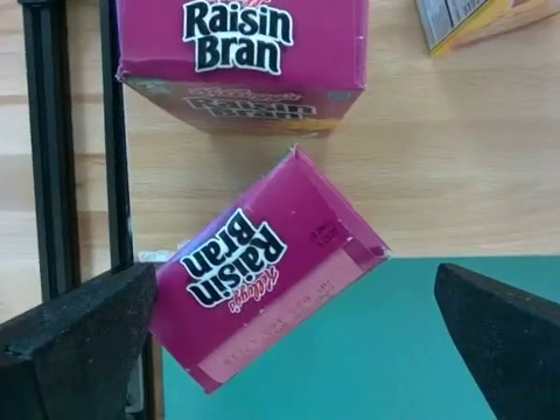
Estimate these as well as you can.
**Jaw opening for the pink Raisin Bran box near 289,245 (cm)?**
about 3.8cm

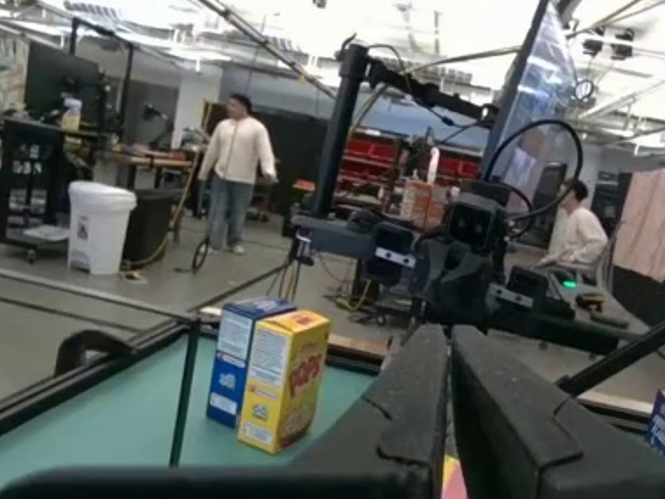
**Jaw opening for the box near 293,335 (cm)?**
about 7.1cm

